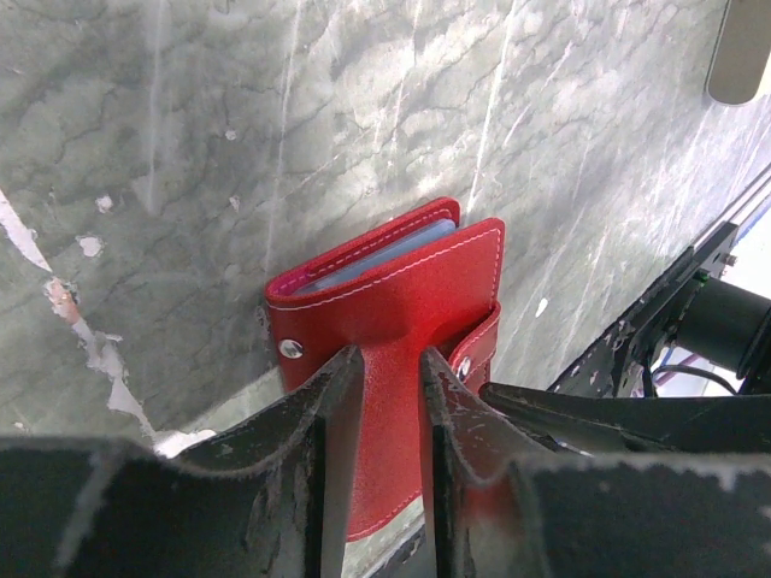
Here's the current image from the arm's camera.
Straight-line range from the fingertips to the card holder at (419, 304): 0.7 inches.
